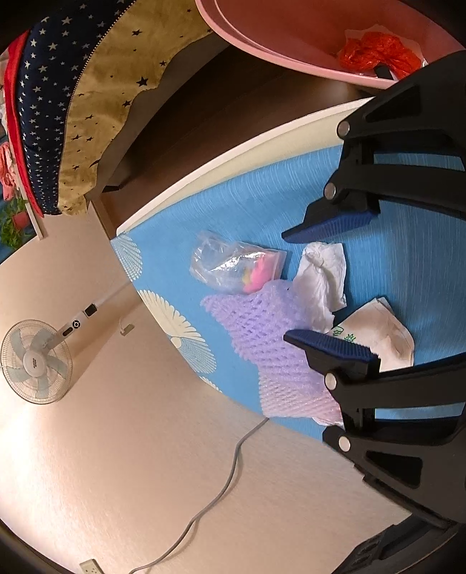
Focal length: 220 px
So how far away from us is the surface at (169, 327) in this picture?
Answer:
Depth: 47.2 cm.
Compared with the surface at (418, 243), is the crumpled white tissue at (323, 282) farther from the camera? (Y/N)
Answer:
Y
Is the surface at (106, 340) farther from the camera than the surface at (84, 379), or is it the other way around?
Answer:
The surface at (106, 340), by depth.
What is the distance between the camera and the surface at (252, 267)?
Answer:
Depth: 18.1 cm.
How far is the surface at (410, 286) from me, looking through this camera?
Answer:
I'd estimate 11.1 cm.
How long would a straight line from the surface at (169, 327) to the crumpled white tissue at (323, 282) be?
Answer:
40.5 cm or so.
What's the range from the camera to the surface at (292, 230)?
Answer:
I'd estimate 10.6 cm.
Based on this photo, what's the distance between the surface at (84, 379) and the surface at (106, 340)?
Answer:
Close to 31.9 cm.
